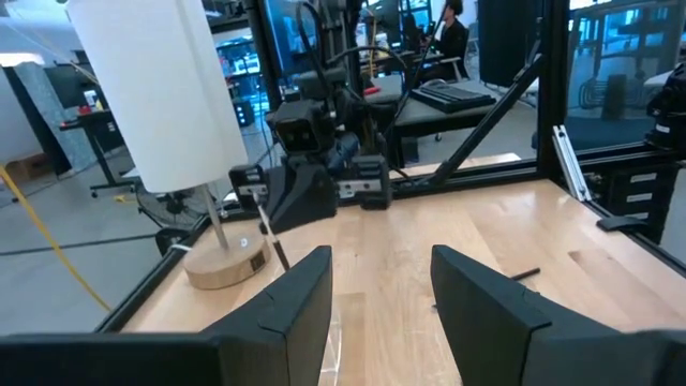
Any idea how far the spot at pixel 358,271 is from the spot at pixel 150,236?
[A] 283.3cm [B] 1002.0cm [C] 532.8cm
A
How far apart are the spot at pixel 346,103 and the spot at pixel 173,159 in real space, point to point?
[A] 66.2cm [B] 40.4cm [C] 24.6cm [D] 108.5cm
C
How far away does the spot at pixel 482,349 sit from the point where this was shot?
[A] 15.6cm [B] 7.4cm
B
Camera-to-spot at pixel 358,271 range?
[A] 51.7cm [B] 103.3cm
A
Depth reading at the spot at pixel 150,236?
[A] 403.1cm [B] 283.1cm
B
